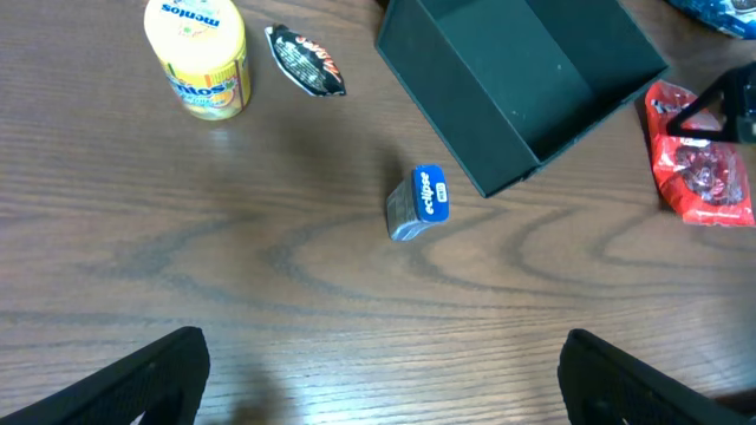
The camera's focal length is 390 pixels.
1. If this photo were flipped vertically, which side would the lid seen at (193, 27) be on, right or left?
left
2. Relative to the gripper, which way, right or left in the camera view, is the black snack packet seen at (302, 58)'s sideways misalignment?
left
3. If an object at the centre and the lid were listed from right to left, would the lid be listed after or before the centre object?
after
